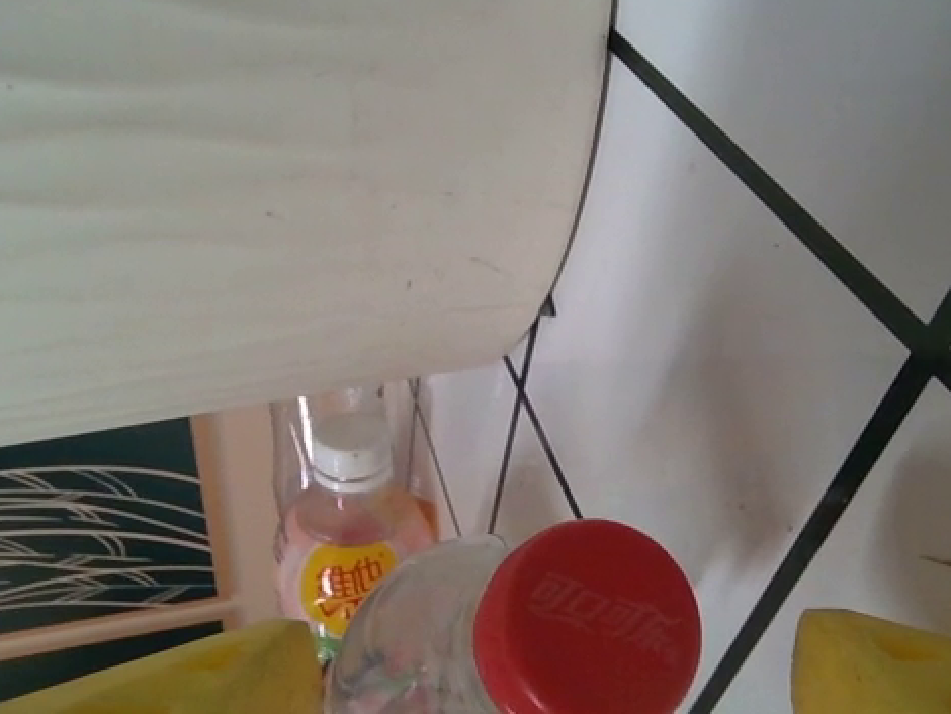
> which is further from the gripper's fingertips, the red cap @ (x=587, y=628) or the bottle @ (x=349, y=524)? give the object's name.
bottle
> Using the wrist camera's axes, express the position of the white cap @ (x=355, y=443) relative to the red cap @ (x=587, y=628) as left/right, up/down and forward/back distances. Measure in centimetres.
7.5 left, 0.4 up, 19.9 forward
